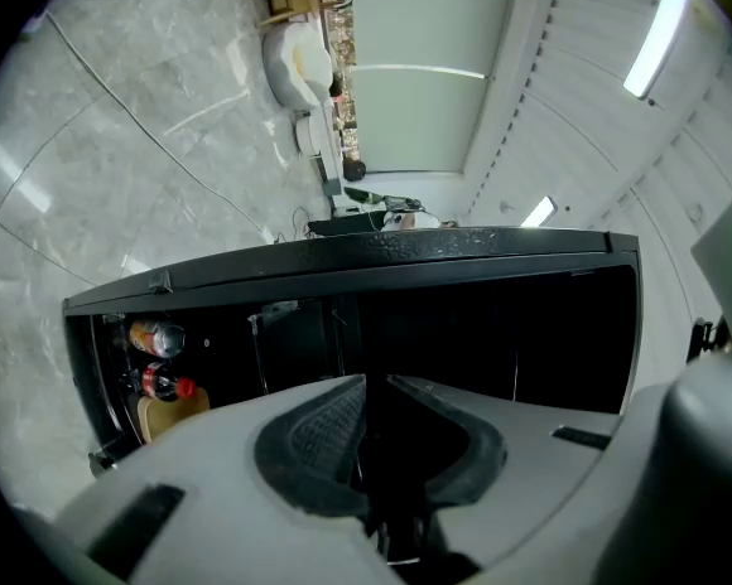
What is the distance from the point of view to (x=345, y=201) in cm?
327.9

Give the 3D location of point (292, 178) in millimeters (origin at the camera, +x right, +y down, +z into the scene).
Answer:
(-734, -1109, 1637)

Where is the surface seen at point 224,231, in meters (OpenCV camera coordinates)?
(-0.695, -0.290, 0.792)

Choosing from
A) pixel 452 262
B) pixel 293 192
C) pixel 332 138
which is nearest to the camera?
pixel 452 262

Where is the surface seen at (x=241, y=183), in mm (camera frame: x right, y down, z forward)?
(-723, -618, 902)

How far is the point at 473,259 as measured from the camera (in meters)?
0.10

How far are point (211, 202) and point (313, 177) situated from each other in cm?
206.2

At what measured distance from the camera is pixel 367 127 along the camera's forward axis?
88.61 inches

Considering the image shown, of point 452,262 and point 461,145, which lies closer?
point 452,262

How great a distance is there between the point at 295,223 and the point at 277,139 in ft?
2.57

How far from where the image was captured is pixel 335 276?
10.3 cm

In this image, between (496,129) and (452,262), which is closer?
(452,262)

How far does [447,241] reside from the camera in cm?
10.3

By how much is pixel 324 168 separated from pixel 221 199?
92.47 inches

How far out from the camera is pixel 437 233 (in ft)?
0.34

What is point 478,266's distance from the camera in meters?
0.10

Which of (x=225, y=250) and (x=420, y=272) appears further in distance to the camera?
(x=225, y=250)

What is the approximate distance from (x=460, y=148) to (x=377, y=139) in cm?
139.0

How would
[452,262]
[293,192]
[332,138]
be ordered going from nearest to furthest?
1. [452,262]
2. [293,192]
3. [332,138]

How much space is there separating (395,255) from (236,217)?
3.677 feet

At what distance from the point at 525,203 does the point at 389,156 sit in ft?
7.28

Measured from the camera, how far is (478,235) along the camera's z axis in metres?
0.10

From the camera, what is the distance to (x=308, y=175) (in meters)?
2.13
